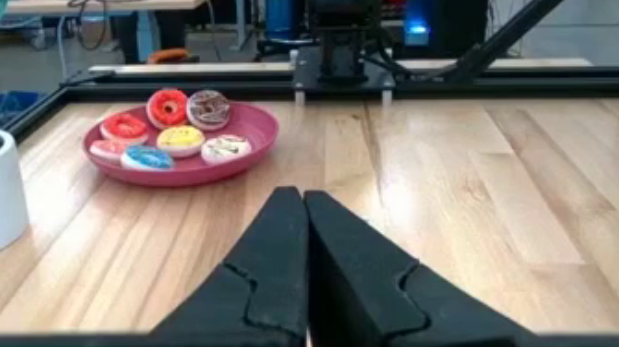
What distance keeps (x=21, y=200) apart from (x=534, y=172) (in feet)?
1.462

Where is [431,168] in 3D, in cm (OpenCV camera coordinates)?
(11.1, -0.6, 57.2)

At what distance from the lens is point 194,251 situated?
449mm

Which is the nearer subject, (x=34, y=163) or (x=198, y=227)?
(x=198, y=227)

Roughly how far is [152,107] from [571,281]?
1.455 feet

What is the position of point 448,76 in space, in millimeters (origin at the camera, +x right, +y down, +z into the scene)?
(168, -121, 750)

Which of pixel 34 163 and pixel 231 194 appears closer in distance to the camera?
pixel 231 194

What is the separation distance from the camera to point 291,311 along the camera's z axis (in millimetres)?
66

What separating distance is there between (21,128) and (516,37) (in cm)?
58.8

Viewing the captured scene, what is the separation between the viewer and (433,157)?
594mm

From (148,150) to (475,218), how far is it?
29.1 cm

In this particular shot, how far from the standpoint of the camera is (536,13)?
0.718 m

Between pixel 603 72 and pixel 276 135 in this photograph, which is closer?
pixel 276 135

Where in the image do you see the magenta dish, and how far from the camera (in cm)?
(117, 167), 52.7 cm

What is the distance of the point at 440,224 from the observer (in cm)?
48.3

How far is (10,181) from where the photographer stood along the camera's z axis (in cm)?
44.5

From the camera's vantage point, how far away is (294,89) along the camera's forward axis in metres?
0.737

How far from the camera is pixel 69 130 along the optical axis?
0.669 m
